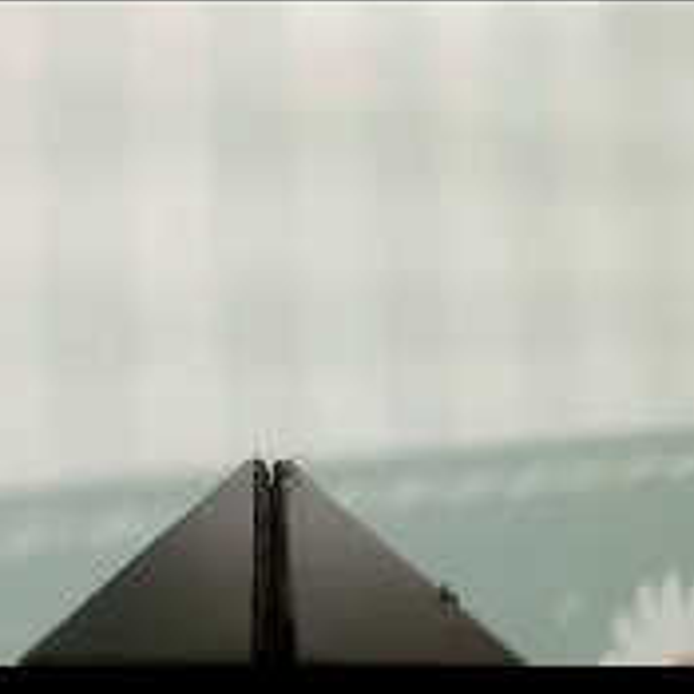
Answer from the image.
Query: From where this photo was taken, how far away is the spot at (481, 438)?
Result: 47.0 centimetres
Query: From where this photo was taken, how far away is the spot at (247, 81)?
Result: 44.2 centimetres
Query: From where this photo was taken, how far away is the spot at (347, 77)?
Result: 46.5 centimetres
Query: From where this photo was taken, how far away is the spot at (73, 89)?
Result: 40.6 centimetres
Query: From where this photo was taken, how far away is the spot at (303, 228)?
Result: 44.4 centimetres
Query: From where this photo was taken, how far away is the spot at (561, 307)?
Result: 49.5 centimetres
